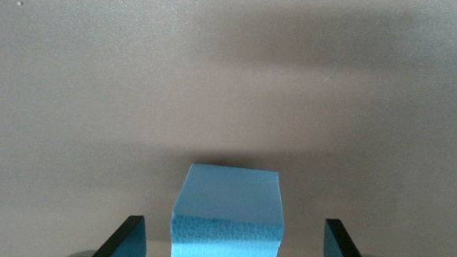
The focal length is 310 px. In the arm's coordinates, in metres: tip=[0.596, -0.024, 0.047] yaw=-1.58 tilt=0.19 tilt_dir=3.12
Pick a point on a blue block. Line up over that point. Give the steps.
Blue block: pixel (228, 227)
Spot straight below the gripper: (235, 236)
Gap right in the picture ≈ -0.001 m
Gap up in the picture ≈ 0.016 m
Picture right, in the arm's axes = (cos(yaw), sin(yaw)) = (cos(-1.58), sin(-1.58)) = (-0.009, -1.000)
Picture up, in the arm's axes = (-sin(yaw), cos(yaw)) = (1.000, -0.009)
Move = gap right × picture right + gap up × picture up = -0.001 × (-0.009, -1.000) + 0.016 × (1.000, -0.009) = (0.016, 0.001) m
Goal = tip + move = (0.596, -0.024) + (0.016, 0.001) = (0.612, -0.023) m
Distance to move = √(0.016² + 0.001²) = 0.016 m
Lined up to begin with (within 0.02 m)? 0.016 < 0.02, so yes
